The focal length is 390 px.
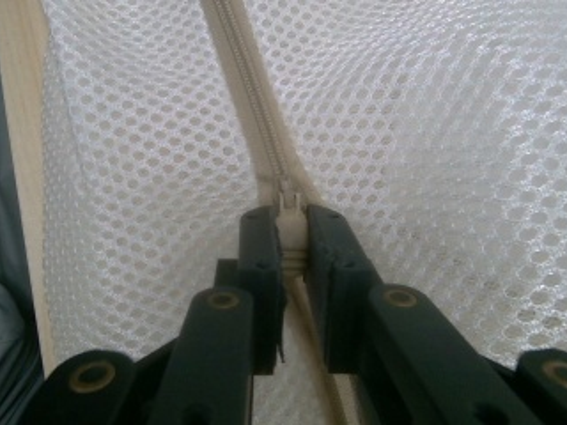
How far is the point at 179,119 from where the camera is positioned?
98mm

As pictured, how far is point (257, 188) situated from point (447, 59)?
58 mm

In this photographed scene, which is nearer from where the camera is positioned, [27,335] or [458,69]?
[458,69]

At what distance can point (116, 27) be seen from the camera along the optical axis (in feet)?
0.348

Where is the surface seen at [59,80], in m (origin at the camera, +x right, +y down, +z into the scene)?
(-0.061, -0.036, 0.099)

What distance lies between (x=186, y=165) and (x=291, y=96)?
0.111 ft

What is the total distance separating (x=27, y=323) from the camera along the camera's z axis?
215mm

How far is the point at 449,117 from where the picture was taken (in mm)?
99

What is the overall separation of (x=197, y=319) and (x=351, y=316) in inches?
1.23

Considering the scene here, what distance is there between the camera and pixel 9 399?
0.700 ft

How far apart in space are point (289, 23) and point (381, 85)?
0.032 m

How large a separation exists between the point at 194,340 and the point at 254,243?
0.029 meters

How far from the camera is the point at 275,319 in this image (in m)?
0.077

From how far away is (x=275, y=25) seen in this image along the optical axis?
10.7cm

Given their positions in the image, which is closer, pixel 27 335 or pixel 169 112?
pixel 169 112

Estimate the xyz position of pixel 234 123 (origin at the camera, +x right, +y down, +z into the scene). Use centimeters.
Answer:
(-1.3, -2.3, 10.0)

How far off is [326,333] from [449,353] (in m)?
0.027

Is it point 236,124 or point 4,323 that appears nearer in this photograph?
point 236,124

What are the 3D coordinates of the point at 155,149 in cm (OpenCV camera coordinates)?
(-3.3, -1.6, 9.6)

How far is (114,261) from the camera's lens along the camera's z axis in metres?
0.091

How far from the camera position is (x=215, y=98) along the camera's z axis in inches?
3.98
